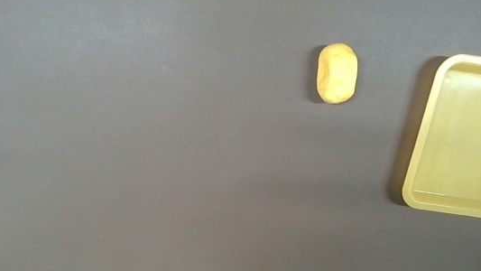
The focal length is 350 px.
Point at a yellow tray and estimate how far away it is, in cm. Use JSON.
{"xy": [454, 171], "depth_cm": 61.6}
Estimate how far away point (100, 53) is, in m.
0.593
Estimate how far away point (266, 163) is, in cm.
63.1
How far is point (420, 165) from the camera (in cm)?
61.7
